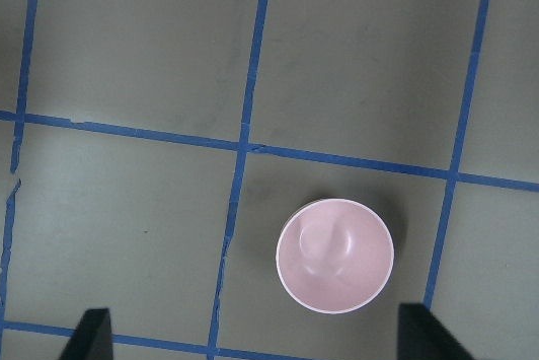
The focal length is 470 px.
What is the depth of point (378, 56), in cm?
50.6
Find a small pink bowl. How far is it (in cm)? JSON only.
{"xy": [334, 253], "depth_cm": 52.8}
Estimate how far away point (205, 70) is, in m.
0.507
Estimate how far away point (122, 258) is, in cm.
53.2
